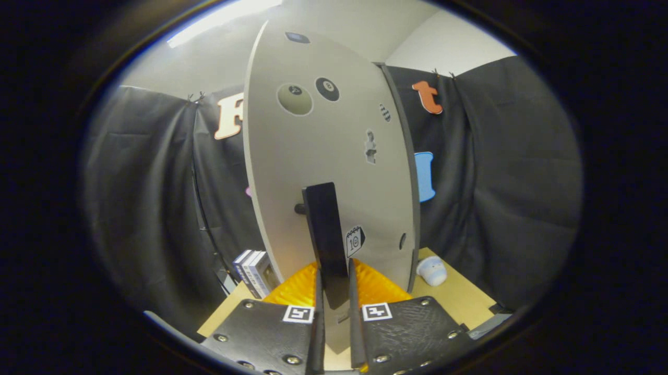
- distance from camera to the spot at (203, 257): 29.2 cm.
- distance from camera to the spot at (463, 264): 35.7 cm.
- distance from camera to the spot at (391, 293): 8.2 cm.
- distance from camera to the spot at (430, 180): 33.8 cm.
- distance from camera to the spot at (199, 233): 28.9 cm.
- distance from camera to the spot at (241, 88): 26.6 cm.
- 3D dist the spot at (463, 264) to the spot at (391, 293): 46.3 cm.
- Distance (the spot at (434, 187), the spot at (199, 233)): 55.7 cm.
